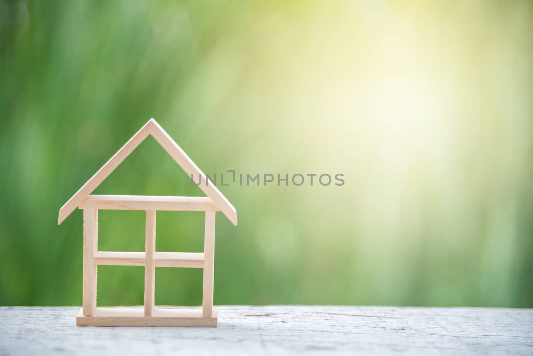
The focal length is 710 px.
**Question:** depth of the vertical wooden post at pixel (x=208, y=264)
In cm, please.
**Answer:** 34.9

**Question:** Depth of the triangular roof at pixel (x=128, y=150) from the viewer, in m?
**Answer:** 0.342

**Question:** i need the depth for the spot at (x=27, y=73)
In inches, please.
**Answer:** 16.2

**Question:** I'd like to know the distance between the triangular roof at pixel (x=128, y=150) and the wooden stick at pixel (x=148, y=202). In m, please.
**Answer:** 0.027

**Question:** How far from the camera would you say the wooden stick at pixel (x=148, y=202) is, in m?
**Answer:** 0.346

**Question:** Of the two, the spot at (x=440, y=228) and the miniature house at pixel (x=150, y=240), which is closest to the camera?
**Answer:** miniature house at pixel (x=150, y=240)

